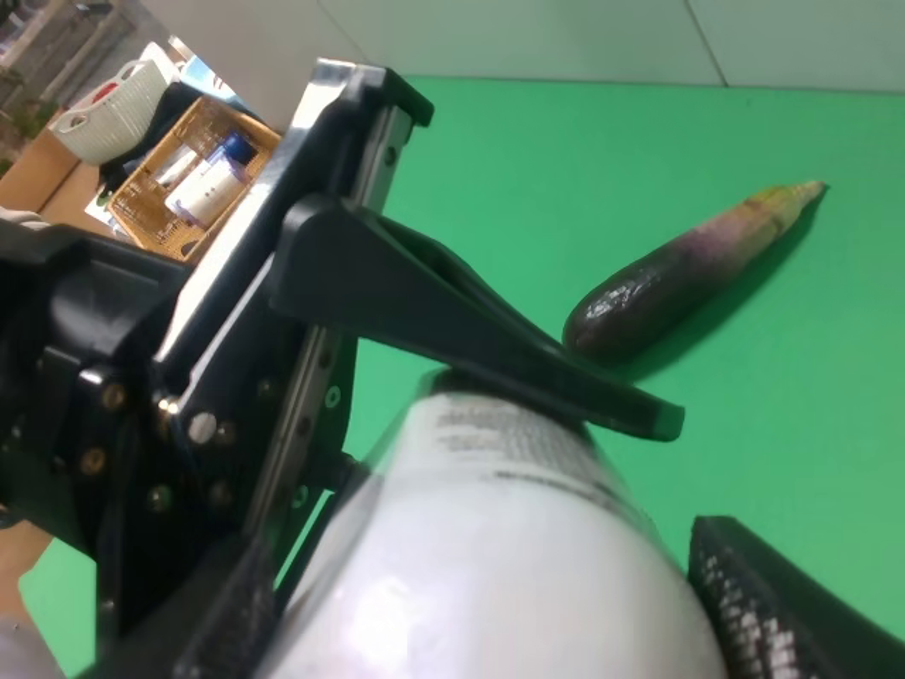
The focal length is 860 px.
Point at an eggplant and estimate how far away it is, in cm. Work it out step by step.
Position in the image: (642, 300)
Edges: (674, 239), (716, 292)
Span in the image = sqrt((716 - 674)^2 + (292 - 239)^2) = 68 px
True span ≈ 3.9 cm
Depth = focal length * true span / span in the image = 860 * 3.9 / 68 = 49.3 cm
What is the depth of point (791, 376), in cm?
46.5
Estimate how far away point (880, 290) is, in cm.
46.4
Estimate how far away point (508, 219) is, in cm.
66.5
